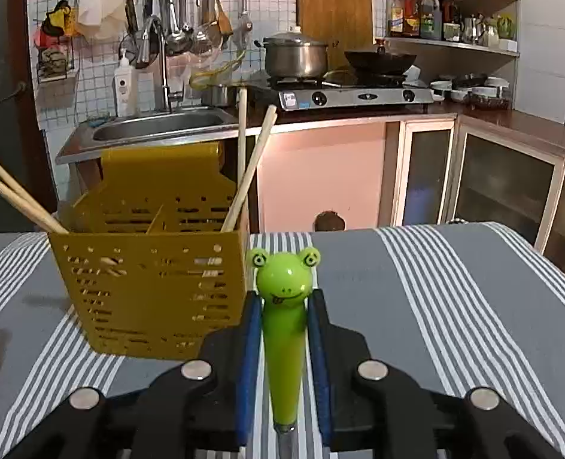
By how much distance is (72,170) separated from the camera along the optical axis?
0.989 metres

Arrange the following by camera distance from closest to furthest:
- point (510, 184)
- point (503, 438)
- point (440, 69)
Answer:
1. point (503, 438)
2. point (510, 184)
3. point (440, 69)

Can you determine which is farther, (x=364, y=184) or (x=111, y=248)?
(x=364, y=184)

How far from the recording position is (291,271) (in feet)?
0.377

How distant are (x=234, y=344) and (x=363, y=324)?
264mm

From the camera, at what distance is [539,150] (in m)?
1.081

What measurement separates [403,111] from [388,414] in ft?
4.770

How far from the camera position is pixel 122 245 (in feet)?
0.791

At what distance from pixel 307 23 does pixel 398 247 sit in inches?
58.24

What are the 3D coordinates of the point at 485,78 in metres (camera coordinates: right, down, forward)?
(1.106, -0.797, 1.654)

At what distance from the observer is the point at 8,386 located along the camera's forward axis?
24.1 cm

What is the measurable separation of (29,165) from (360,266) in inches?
61.66

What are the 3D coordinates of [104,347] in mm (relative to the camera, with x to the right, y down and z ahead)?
(-161, 109, 295)

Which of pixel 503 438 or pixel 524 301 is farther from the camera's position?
pixel 524 301

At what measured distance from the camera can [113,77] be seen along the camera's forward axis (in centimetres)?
133.3

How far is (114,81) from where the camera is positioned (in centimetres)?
133.6

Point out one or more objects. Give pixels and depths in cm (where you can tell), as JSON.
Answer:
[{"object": "yellow perforated utensil caddy", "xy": [155, 284], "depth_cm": 25.8}, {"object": "sink", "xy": [161, 125]}, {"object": "pot", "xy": [296, 57], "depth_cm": 123.7}, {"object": "green frog-headed fork", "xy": [284, 350], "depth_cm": 12.2}]

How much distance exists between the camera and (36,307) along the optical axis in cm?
33.9
